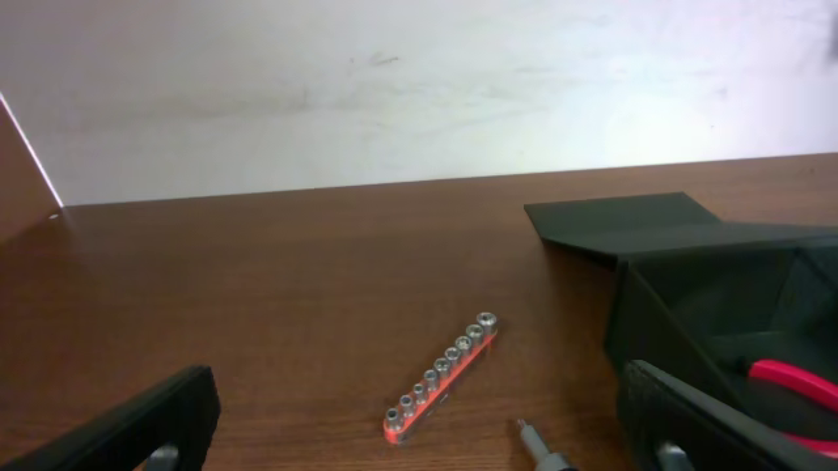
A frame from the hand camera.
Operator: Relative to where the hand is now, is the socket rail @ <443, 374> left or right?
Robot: I'd say right.
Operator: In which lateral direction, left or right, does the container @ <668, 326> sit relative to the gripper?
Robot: Hmm, right.
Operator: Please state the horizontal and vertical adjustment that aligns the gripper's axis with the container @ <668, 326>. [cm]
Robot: Move the gripper 14.2 cm right and 7.9 cm down.
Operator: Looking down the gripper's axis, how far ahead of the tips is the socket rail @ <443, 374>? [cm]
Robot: Something like 15.1 cm.
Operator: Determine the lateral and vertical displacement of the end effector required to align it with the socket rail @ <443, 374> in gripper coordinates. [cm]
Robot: Move 1.7 cm right and 14.3 cm down.
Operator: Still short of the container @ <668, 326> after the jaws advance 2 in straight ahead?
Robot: Yes.
